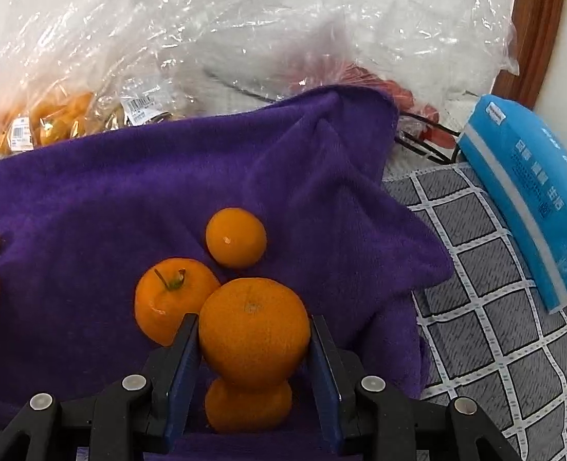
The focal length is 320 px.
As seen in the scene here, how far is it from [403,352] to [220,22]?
0.232 metres

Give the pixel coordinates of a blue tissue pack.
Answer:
[540, 196]

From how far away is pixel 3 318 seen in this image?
14.0 cm

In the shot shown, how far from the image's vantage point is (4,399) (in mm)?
108

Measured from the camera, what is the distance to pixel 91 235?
18.4cm

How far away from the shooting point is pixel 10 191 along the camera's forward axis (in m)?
0.198

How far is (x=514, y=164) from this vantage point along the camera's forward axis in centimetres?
17.2

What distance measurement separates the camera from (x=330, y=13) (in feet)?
0.568

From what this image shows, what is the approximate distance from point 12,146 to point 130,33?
0.598 feet

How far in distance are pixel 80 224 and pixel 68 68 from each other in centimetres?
18.0

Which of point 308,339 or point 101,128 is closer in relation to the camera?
point 308,339

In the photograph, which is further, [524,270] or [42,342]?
[524,270]

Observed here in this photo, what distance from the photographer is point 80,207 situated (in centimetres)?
20.1

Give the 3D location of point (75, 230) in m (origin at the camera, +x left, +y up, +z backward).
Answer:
(0.144, 0.001, -0.187)

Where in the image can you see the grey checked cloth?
(531, 355)

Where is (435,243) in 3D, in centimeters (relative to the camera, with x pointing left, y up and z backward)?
(-7.8, -0.6, -15.0)

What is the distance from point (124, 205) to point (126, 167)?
0.118ft

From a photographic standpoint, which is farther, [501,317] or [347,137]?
[347,137]

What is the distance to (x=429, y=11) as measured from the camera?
25.4cm
